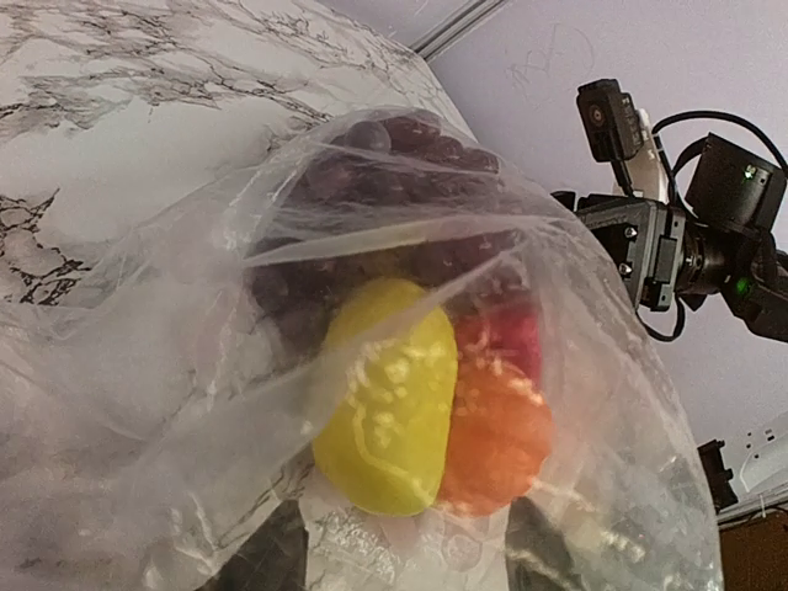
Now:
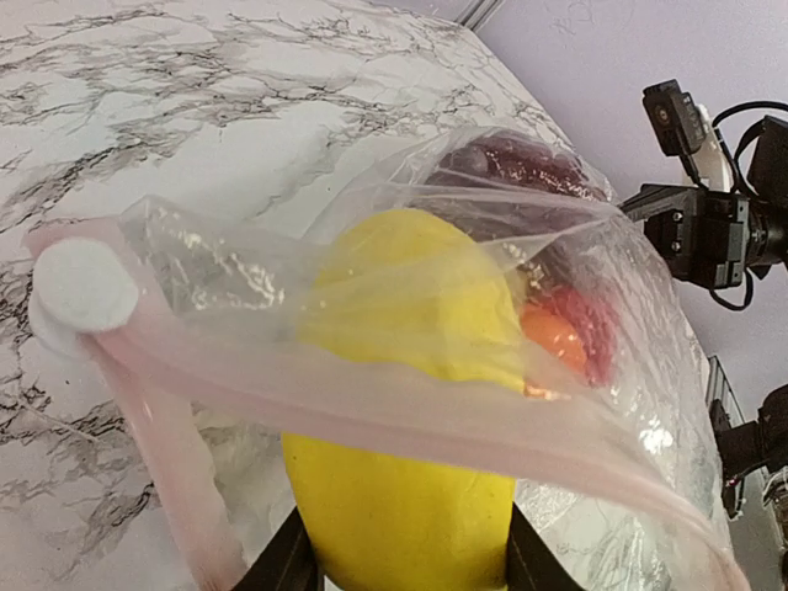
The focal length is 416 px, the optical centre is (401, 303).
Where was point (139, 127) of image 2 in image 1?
[58, 86]
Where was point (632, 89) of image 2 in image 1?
[576, 143]
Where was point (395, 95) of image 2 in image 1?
[345, 109]
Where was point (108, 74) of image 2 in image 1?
[40, 17]
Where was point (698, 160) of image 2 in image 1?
moved
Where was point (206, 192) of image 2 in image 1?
[121, 180]
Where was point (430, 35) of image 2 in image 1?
[385, 55]
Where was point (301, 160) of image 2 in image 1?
[236, 161]
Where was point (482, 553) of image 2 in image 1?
moved
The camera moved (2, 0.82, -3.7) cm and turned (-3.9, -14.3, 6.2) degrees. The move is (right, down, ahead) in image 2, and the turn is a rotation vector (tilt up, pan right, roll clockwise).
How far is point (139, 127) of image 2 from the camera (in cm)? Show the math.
Same point in image 1: (58, 86)
Lens distortion: too large to triangulate
Estimated depth ≈ 20.1 cm
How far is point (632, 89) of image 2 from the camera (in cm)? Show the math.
Same point in image 1: (576, 143)
Lens distortion: too large to triangulate
Estimated depth ≈ 51.7 cm
